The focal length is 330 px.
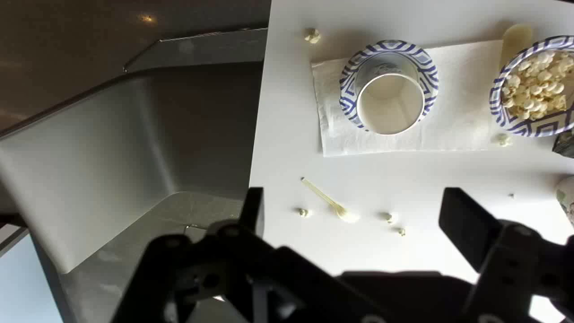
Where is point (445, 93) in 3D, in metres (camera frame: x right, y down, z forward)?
(0.249, -0.112, 0.526)

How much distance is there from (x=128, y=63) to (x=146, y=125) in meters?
0.725

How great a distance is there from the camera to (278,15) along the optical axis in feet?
1.689

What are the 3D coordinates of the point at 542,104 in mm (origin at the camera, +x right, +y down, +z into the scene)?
(375, -88, 488)

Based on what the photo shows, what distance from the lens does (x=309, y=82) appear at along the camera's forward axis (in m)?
0.562

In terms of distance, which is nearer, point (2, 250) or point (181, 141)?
point (181, 141)

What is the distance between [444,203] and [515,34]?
435 millimetres

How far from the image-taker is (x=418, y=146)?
1.927 feet

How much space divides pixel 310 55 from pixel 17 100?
1.953 metres

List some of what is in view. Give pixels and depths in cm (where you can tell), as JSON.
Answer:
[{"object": "pale plastic utensil", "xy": [322, 195], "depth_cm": 68.6}, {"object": "blue-patterned bowl", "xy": [426, 67], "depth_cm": 48.4}, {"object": "empty cup", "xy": [391, 106], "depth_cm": 52.6}, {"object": "napkin", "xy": [462, 90], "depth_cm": 51.9}, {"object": "package", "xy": [565, 144]}]

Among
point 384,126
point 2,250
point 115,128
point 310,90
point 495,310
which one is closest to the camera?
point 495,310

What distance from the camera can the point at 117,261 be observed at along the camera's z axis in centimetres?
229.5

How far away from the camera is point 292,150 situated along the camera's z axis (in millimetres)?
641

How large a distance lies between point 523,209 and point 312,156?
16.02 inches

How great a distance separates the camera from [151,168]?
3.339 ft

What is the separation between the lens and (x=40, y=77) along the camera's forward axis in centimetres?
167.0

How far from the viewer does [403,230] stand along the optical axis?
692 millimetres

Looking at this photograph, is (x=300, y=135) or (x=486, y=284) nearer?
(x=486, y=284)
